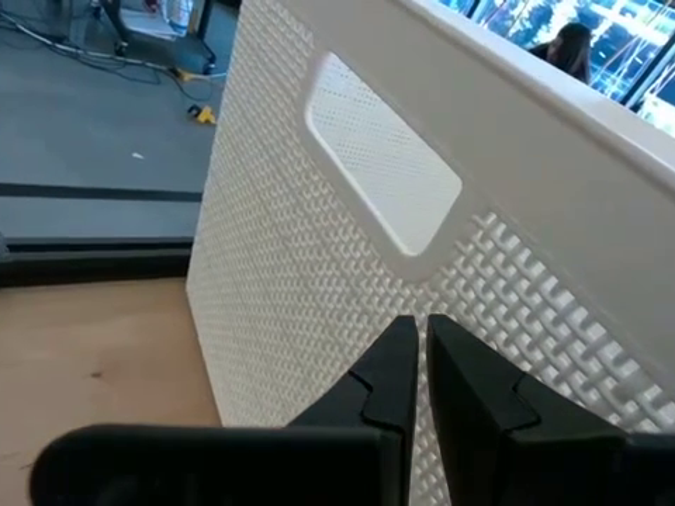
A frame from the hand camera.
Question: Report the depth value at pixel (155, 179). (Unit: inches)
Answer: 69.5 in.

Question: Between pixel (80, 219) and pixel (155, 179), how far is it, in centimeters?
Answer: 38.5 cm.

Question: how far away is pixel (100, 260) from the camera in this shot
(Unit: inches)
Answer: 10.6 in.

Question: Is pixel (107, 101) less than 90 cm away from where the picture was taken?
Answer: No.

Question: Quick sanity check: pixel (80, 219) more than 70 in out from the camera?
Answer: No.

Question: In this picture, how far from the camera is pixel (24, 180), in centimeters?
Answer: 146.7 cm.

